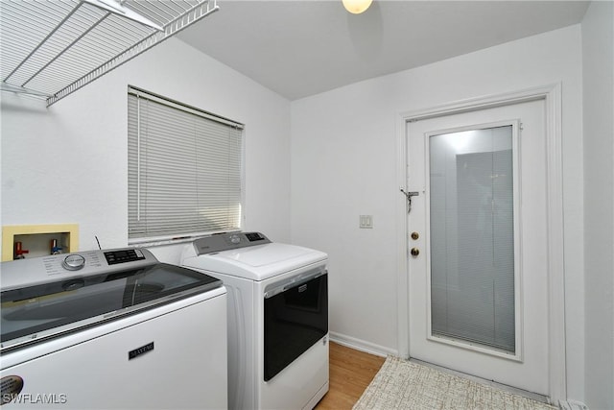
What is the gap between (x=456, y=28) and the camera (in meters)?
1.75

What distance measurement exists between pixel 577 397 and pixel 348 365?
4.78 feet

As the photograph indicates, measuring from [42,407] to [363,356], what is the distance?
2.19 metres

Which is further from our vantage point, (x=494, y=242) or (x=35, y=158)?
(x=494, y=242)

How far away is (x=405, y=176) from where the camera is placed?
2.28 metres

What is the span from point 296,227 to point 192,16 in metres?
1.94

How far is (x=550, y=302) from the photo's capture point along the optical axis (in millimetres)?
1769

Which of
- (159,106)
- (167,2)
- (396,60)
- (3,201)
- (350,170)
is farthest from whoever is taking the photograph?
(350,170)

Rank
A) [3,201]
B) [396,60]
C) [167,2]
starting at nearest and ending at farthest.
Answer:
[3,201], [167,2], [396,60]

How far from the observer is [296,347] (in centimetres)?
159

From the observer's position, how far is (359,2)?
1.30 meters

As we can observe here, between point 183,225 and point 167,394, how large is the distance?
1.15 m

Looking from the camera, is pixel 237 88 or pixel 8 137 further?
pixel 237 88

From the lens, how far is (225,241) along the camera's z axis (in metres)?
1.86

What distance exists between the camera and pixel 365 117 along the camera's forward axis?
8.12ft

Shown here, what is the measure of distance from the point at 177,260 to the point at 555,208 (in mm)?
2524

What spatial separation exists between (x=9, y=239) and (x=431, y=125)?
2.66 m

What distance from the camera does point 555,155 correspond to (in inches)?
68.8

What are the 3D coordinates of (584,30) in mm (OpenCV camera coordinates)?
(1695, -1066, 1641)

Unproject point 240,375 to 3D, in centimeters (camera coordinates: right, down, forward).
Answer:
(-35, 91, 143)

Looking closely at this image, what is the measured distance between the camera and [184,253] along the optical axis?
1.72 meters

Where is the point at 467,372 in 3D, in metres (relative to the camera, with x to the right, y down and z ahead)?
(1.24, 1.28, 2.07)

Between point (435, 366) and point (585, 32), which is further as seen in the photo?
point (435, 366)
